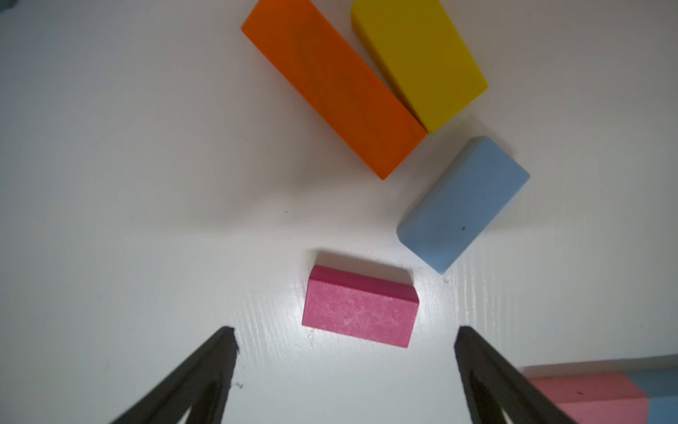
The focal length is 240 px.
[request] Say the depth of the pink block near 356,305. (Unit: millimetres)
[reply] Around 129 millimetres.
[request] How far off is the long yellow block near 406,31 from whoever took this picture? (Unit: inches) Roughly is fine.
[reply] Maybe 4 inches.
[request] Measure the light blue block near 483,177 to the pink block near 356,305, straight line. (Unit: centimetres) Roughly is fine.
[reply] Somewhere around 9 centimetres.
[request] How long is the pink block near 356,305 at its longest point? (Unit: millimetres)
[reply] I'd put the pink block near 356,305 at 60 millimetres.
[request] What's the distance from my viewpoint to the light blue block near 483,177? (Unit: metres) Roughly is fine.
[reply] The camera is 0.12 metres from the light blue block near 483,177.
